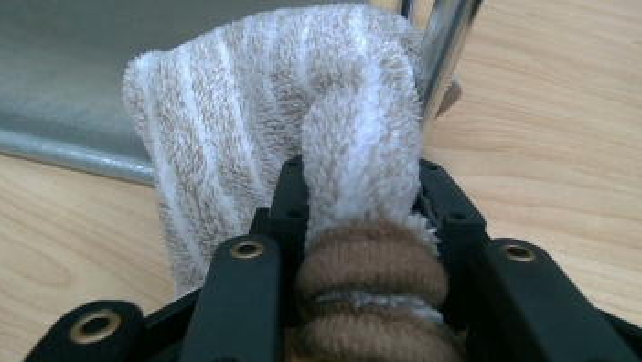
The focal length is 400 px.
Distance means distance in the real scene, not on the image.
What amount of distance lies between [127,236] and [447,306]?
12.1cm

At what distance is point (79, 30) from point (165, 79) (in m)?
0.14

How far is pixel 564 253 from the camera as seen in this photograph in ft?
0.53

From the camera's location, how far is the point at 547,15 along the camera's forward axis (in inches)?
11.49

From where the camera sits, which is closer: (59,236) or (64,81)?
(59,236)

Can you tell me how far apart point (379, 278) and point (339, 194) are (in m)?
0.02

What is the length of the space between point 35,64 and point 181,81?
13.0cm

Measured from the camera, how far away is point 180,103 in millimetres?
134

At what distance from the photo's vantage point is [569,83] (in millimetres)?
239

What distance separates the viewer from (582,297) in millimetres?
60

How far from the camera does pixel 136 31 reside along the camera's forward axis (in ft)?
0.77

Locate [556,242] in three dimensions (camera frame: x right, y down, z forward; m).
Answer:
(0.099, 0.026, 0.165)

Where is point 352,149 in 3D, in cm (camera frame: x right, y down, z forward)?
(0.7, -0.7, 9.1)

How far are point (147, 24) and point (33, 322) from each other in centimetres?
18.1

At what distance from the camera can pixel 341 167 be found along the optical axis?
0.09 meters

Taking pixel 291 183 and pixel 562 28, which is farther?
pixel 562 28

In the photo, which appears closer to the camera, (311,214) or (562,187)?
(311,214)

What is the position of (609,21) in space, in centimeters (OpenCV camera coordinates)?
(22.1, -12.2, 29.6)

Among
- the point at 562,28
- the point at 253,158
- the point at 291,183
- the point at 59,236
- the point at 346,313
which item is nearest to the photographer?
the point at 346,313

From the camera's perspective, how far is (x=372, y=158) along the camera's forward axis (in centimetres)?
8.9

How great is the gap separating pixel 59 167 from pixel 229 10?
0.15 metres

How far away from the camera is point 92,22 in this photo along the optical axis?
9.35 inches

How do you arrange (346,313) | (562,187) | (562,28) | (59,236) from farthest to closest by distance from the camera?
1. (562,28)
2. (562,187)
3. (59,236)
4. (346,313)
